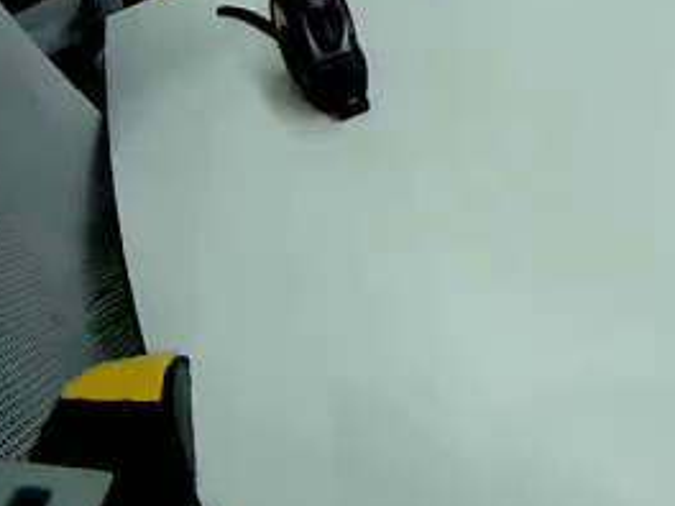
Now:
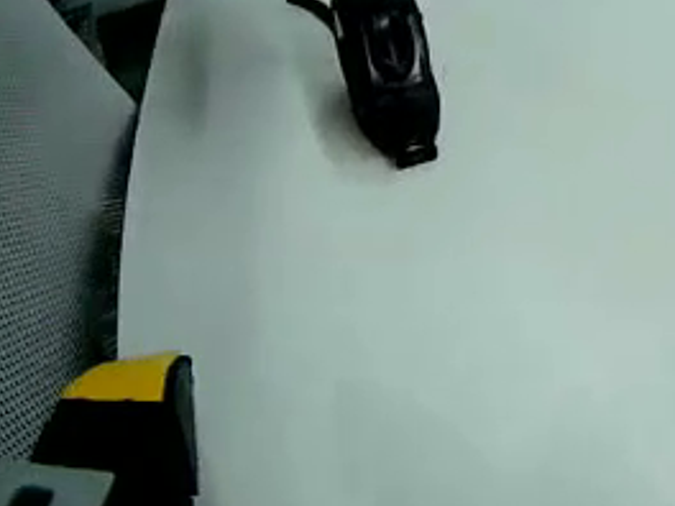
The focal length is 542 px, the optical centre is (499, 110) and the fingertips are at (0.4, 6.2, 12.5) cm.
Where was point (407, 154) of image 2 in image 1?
[346, 108]
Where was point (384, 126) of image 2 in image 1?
[326, 89]
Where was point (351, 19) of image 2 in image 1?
[291, 7]
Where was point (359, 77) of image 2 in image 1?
[302, 54]
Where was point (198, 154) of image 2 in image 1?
[170, 142]
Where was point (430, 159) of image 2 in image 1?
[364, 112]
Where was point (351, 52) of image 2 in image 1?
[292, 35]
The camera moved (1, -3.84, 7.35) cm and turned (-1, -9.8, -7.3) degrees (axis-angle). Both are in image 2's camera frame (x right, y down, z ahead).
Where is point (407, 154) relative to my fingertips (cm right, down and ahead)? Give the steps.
Match in image 1: (346, 108)
Lens distortion: small
Without the rotation = (346, 108) rotated by (1, 9.8, 7.3) degrees = (444, 86)
Parallax in y = 86 - 154 = -68 px
Pixels from centre = 86 - 110 = -24 px
Depth = (focal length × move down - pixels from centre × move ahead) / parallax = (542 × (-3.84) - (-24) × 7.35) / (-68) = (-2081.28 - (-176.4)) / (-68) = -1904.88 / (-68) = 28.0 cm
Right of the camera = (x - centre x) × depth / focal length = (407 - 499) × 28.0 / 542 = -4.8 cm
Down from the camera = (y - centre y) × depth / focal length = (154 - 110) × 28.0 / 542 = 2.3 cm
From the fingertips = (right, down, depth) - fingertips = (-4.8, 2.3, 28.0) - (0.4, 6.2, 12.5) = (-5.2, -3.9, 15.5) cm
Between the fingers? no
